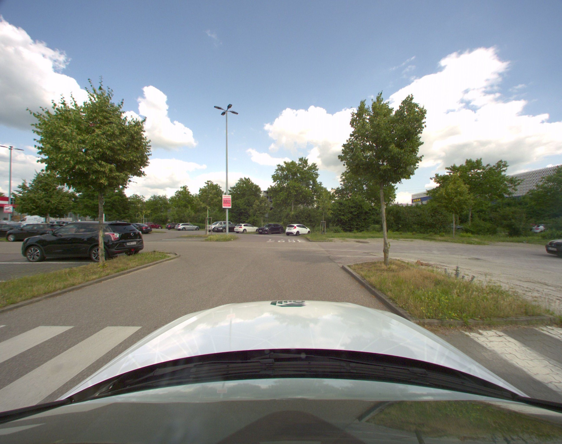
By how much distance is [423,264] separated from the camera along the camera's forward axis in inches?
264

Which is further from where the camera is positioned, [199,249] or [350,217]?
[350,217]

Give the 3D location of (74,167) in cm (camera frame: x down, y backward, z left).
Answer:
(-134, -534, 533)

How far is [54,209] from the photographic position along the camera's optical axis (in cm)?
2045

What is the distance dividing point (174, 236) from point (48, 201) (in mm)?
11402

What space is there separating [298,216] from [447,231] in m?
20.9

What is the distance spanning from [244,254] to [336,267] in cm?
477

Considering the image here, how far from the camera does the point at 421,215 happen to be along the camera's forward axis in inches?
1062

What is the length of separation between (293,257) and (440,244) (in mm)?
12482

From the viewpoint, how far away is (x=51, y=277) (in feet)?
17.7

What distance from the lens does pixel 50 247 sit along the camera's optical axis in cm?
821

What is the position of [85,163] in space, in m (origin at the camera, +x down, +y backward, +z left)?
(-1.46, -5.43, 5.15)

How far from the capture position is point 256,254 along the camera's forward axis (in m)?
9.72

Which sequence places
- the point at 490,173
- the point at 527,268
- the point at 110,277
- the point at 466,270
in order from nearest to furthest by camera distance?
the point at 110,277 → the point at 466,270 → the point at 527,268 → the point at 490,173

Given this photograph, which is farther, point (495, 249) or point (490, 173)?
point (490, 173)

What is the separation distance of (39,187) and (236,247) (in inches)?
851

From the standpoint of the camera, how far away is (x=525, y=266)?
298 inches

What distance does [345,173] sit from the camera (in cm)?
709

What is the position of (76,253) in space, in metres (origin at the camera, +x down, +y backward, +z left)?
(1.27, -8.19, 8.11)

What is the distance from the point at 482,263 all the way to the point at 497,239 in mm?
15028

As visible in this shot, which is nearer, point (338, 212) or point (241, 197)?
point (338, 212)

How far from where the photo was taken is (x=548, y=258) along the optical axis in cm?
951

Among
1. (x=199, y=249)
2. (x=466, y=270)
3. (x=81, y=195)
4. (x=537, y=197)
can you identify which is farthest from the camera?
(x=537, y=197)
